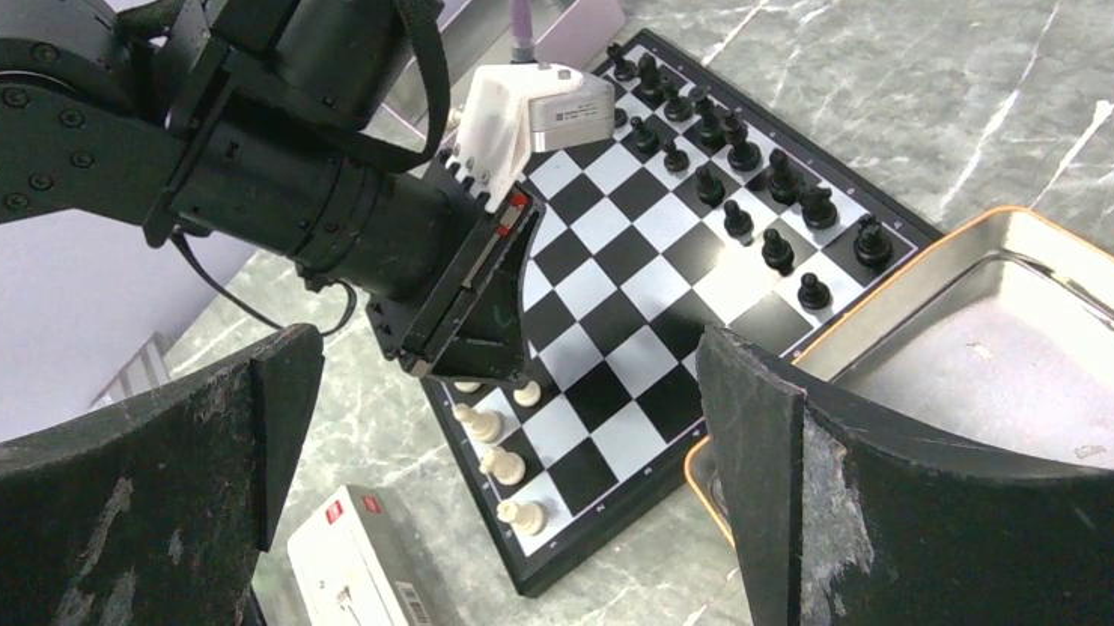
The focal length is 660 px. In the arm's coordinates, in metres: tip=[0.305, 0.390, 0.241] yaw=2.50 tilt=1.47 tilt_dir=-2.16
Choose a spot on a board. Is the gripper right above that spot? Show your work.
Board: pixel (642, 276)
Going straight down, the gripper lands at: (736, 532)
Gap right in the picture ≈ -0.028 m
Gap up in the picture ≈ 0.144 m
Picture right, in the arm's axes = (cos(yaw), sin(yaw)) = (cos(2.50), sin(2.50)) = (-0.801, 0.598)
Picture up, in the arm's axes = (-sin(yaw), cos(yaw)) = (-0.598, -0.801)
Move = gap right × picture right + gap up × picture up = -0.028 × (-0.801, 0.598) + 0.144 × (-0.598, -0.801) = (-0.064, -0.132) m
Goal = tip + move = (0.305, 0.390) + (-0.064, -0.132) = (0.241, 0.258) m
Distance to move = √((-0.064)² + (-0.132)²) = 0.147 m
Lined up (within 0.02 m)? 0.147 ≥ 0.02, so no
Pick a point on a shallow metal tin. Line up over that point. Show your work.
Shallow metal tin: pixel (1001, 343)
Going straight down, the gripper lands at: (736, 532)
Gap right in the picture ≈ 0.136 m
Gap up in the picture ≈ 0.069 m
Picture right, in the arm's axes = (cos(yaw), sin(yaw)) = (cos(2.50), sin(2.50)) = (-0.801, 0.598)
Picture up, in the arm's axes = (-sin(yaw), cos(yaw)) = (-0.598, -0.801)
Move = gap right × picture right + gap up × picture up = 0.136 × (-0.801, 0.598) + 0.069 × (-0.598, -0.801) = (-0.150, 0.026) m
Goal = tip + move = (0.305, 0.390) + (-0.150, 0.026) = (0.155, 0.416) m
Distance to move = √((-0.150)² + 0.026²) = 0.152 m
Lined up before moving (within 0.02 m)? 0.152 ≥ 0.02, so no
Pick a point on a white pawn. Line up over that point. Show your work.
White pawn: pixel (482, 422)
Going straight down, the gripper lands at: (736, 532)
Gap right in the picture ≈ -0.133 m
Gap up in the picture ≈ 0.069 m
Picture right, in the arm's axes = (cos(yaw), sin(yaw)) = (cos(2.50), sin(2.50)) = (-0.801, 0.598)
Picture up, in the arm's axes = (-sin(yaw), cos(yaw)) = (-0.598, -0.801)
Move = gap right × picture right + gap up × picture up = -0.133 × (-0.801, 0.598) + 0.069 × (-0.598, -0.801) = (0.065, -0.135) m
Goal = tip + move = (0.305, 0.390) + (0.065, -0.135) = (0.370, 0.255) m
Distance to move = √(0.065² + (-0.135)²) = 0.150 m
Lined up before moving (within 0.02 m)? 0.150 ≥ 0.02, so no
